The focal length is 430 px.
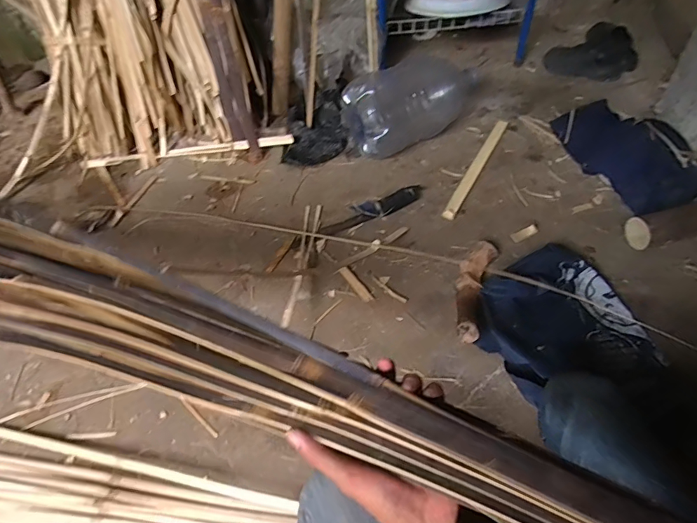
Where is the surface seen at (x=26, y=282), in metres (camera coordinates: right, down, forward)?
(-0.404, 0.027, 0.540)

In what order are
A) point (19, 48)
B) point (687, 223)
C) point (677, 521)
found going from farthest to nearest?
point (19, 48), point (687, 223), point (677, 521)

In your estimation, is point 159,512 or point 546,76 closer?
point 159,512

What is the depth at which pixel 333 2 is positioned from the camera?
1.416 metres

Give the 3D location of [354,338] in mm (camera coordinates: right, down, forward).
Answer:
(13, 173, 969)

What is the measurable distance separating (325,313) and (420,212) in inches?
16.39

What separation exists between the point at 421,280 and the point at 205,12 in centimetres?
94.9

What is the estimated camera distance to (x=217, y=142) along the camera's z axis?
147.5 centimetres

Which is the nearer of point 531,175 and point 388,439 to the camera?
point 388,439

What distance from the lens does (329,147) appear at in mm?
1407

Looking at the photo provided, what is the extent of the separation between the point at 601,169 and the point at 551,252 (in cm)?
40.9

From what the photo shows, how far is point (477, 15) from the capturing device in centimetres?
148.8

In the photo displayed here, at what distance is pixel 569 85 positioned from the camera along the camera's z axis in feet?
4.840

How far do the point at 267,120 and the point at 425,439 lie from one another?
1.341m

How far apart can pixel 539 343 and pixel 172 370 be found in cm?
72.8

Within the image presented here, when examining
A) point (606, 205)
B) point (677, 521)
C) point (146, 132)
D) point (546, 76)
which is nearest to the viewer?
point (677, 521)

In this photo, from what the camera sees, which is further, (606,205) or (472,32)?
(472,32)

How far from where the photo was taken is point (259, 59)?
1.455m

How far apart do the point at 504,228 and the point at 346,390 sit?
0.886m

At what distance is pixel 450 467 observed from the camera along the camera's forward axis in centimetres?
35.3

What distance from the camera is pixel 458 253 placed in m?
1.086

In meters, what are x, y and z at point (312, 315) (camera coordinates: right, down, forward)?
(-0.085, 0.127, 1.012)

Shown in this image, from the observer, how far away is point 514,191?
1212 millimetres
